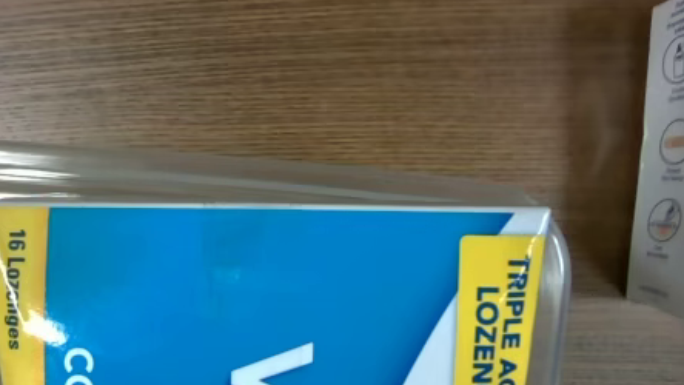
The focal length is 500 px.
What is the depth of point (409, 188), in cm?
19.5
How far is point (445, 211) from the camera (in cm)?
6.8
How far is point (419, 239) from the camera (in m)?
0.069
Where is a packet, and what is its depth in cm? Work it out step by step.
Position in the image: (265, 354)
Opposite edges: (2, 373), (526, 373)
Apparent size = 526 - 2 = 524 px
Real size ~ 7.5 cm
Distance = focal length * real size / apparent size = 500 * 7.5 / 524 = 7.2 cm
